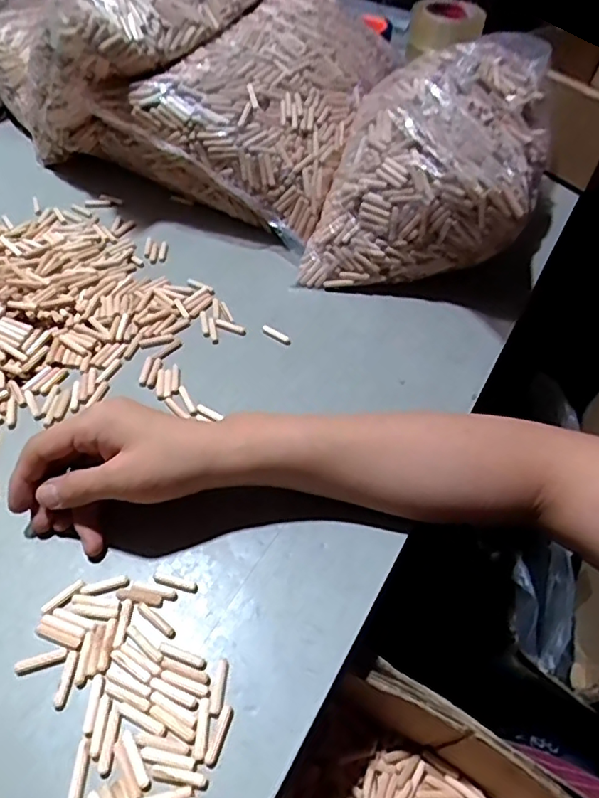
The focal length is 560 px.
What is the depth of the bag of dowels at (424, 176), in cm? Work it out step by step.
Edge pixels: (298, 284), (548, 45)
True size ≈ 33.8 cm
Apparent size = √((548 − 298)² + (284 − 45)²) = 346 px
Distance = focal length × true size ÷ apparent size = 560 × 33.8 ÷ 346 = 54.7 cm
